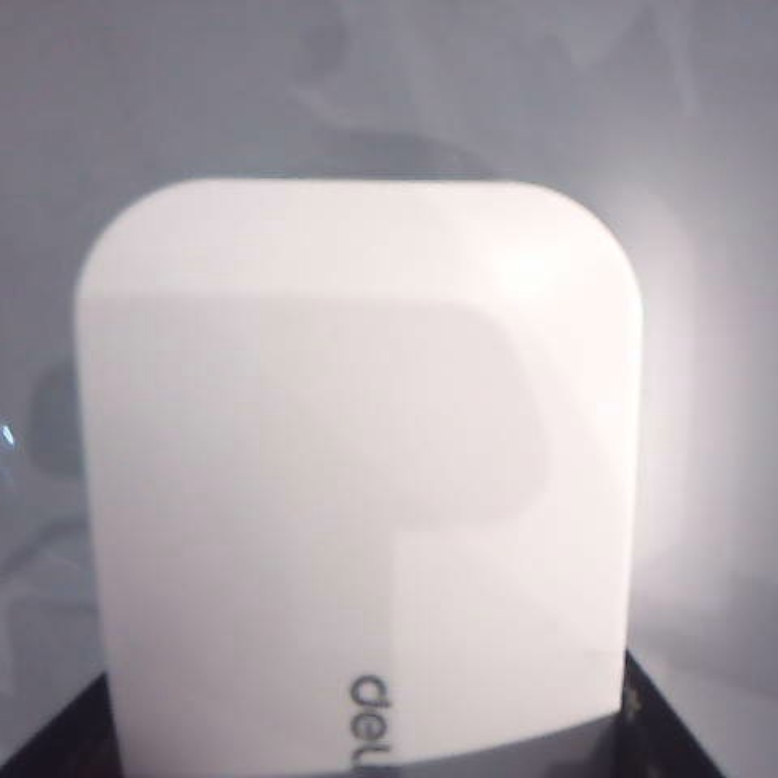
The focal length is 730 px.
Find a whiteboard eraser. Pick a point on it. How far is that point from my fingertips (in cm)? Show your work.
Where the fingertips would meet: at (381, 673), depth: about 9.6 cm
Whiteboard eraser: at (362, 487), depth: about 8.7 cm
Forward = object depth - fingertip depth = 8.7 - 9.6 = -0.9 cm
Right of the fingertips: about -0.1 cm
Down from the fingertips: about -2.5 cm
Total distance = sqrt(forward^2 + right^2 + down^2) = sqrt((-0.9)^2 + (-0.1)^2 + (-2.5)^2) = 2.7 cm
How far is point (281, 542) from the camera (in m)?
0.087
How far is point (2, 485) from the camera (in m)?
0.186
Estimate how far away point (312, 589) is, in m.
0.088
